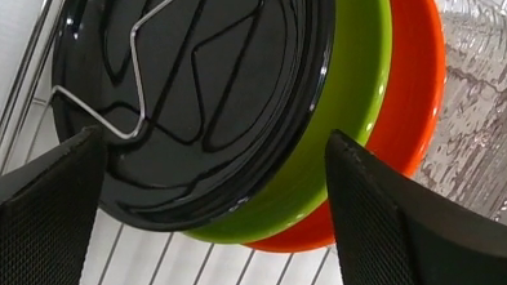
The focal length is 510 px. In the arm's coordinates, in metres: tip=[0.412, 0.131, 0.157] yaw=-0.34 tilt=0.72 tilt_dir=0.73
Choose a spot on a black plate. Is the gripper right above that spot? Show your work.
Black plate: at (236, 54)
Where the gripper would land: (172, 100)
Error right in the picture ≈ 0.020 m
Error up in the picture ≈ 0.020 m
Picture right, in the arm's axes = (cos(yaw), sin(yaw)) = (cos(-0.34), sin(-0.34)) = (0.943, -0.333)
Picture up, in the arm's axes = (-sin(yaw), cos(yaw)) = (0.333, 0.943)
Move = error right · picture right + error up · picture up = 0.020 · (0.943, -0.333) + 0.020 · (0.333, 0.943) = (0.026, 0.012) m
New position = tip + move = (0.412, 0.131) + (0.026, 0.012) = (0.438, 0.143) m
Length of the move = √(0.026² + 0.012²) = 0.029 m
Lined up (within 0.02 m)? 0.029 ≥ 0.02, so no
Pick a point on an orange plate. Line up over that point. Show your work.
Orange plate: at (399, 141)
Where the gripper would land: (172, 100)
Error right in the picture ≈ 0.073 m
Error up in the picture ≈ -0.011 m
Picture right, in the arm's axes = (cos(yaw), sin(yaw)) = (cos(-0.34), sin(-0.34)) = (0.943, -0.333)
Picture up, in the arm's axes = (-sin(yaw), cos(yaw)) = (0.333, 0.943)
Move = error right · picture right + error up · picture up = 0.073 · (0.943, -0.333) + (-0.011) · (0.333, 0.943) = (0.065, -0.035) m
New position = tip + move = (0.412, 0.131) + (0.065, -0.035) = (0.477, 0.096) m
Length of the move = √(0.065² + (-0.035)²) = 0.074 m
Lined up to begin with (within 0.02 m)? 0.074 ≥ 0.02, so no
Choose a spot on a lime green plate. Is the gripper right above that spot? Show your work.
Lime green plate: at (351, 99)
Where the gripper would land: (172, 100)
Error right in the picture ≈ 0.053 m
Error up in the picture ≈ 0.006 m
Picture right, in the arm's axes = (cos(yaw), sin(yaw)) = (cos(-0.34), sin(-0.34)) = (0.943, -0.333)
Picture up, in the arm's axes = (-sin(yaw), cos(yaw)) = (0.333, 0.943)
Move = error right · picture right + error up · picture up = 0.053 · (0.943, -0.333) + 0.006 · (0.333, 0.943) = (0.052, -0.012) m
New position = tip + move = (0.412, 0.131) + (0.052, -0.012) = (0.464, 0.119) m
Length of the move = √(0.052² + (-0.012)²) = 0.053 m
Lined up (within 0.02 m)? 0.053 ≥ 0.02, so no
